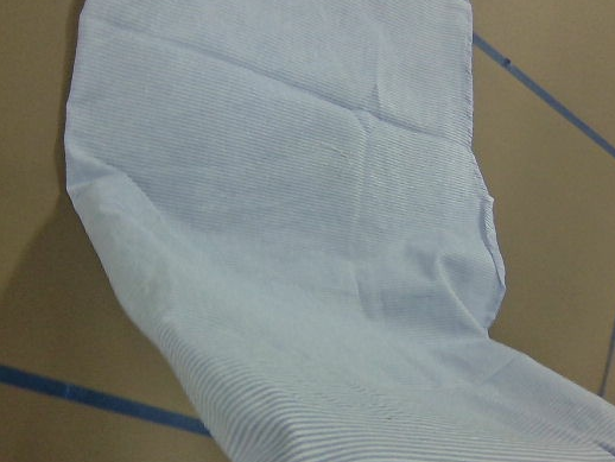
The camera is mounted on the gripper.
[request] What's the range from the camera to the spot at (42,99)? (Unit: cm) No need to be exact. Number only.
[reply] 32
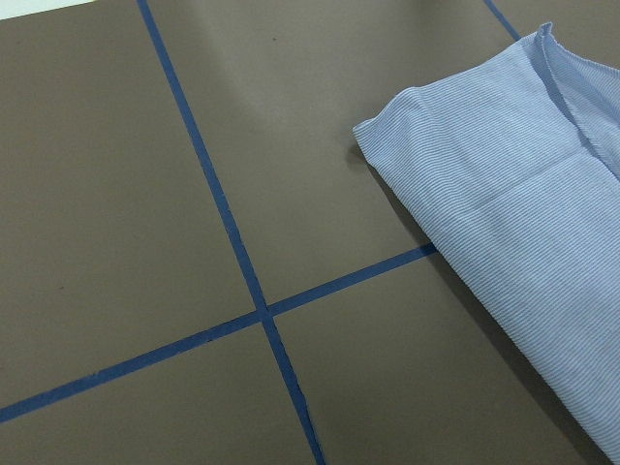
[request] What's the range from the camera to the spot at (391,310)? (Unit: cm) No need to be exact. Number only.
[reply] 38
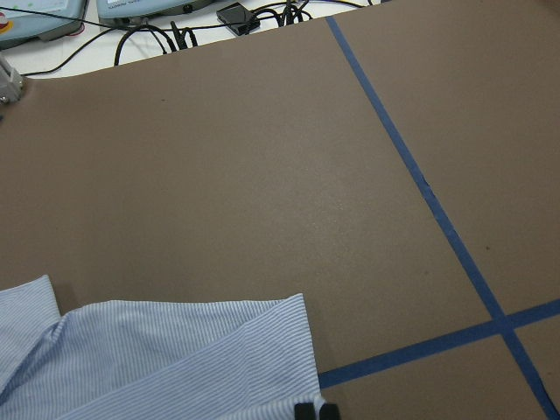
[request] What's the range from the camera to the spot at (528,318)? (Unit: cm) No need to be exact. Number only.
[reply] 29
